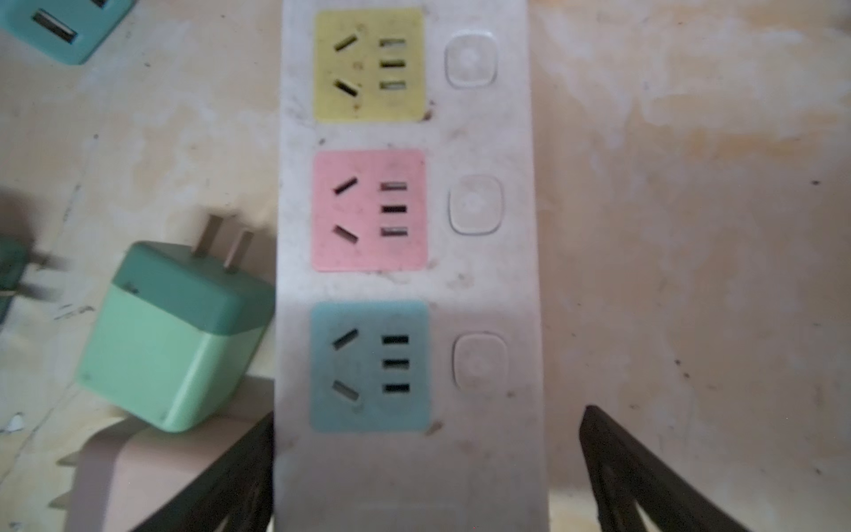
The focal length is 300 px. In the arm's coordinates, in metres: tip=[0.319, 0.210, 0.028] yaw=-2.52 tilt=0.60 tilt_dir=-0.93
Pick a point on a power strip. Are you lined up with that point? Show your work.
Power strip: pixel (409, 394)
Going straight down, the gripper lands at: (428, 409)
Gap right in the picture: about -0.004 m
Gap up in the picture: about 0.017 m
Picture right, in the arm's axes = (cos(yaw), sin(yaw)) = (cos(-2.52), sin(-2.52)) = (-0.813, -0.582)
Picture up, in the arm's axes = (-sin(yaw), cos(yaw)) = (0.582, -0.813)
Move = gap right * picture right + gap up * picture up = -0.004 * (-0.813, -0.582) + 0.017 * (0.582, -0.813) = (0.013, -0.011) m
Target = tip + move = (0.319, 0.210) + (0.013, -0.011) = (0.332, 0.199) m
Distance to move = sqrt(0.013^2 + (-0.011)^2) = 0.017 m
Lined up (within 0.02 m)? 0.017 < 0.02, so yes
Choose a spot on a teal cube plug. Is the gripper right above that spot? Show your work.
Teal cube plug: pixel (184, 316)
Going straight down, the gripper lands at: (428, 409)
Gap right in the picture: about -0.072 m
Gap up in the picture: about 0.035 m
Picture right, in the arm's axes = (cos(yaw), sin(yaw)) = (cos(-2.52), sin(-2.52)) = (-0.813, -0.582)
Picture up, in the arm's axes = (-sin(yaw), cos(yaw)) = (0.582, -0.813)
Move = gap right * picture right + gap up * picture up = -0.072 * (-0.813, -0.582) + 0.035 * (0.582, -0.813) = (0.079, 0.013) m
Target = tip + move = (0.319, 0.210) + (0.079, 0.013) = (0.398, 0.223) m
Distance to move = sqrt(0.079^2 + 0.013^2) = 0.080 m
Lined up (within 0.02 m)? 0.080 >= 0.02, so no
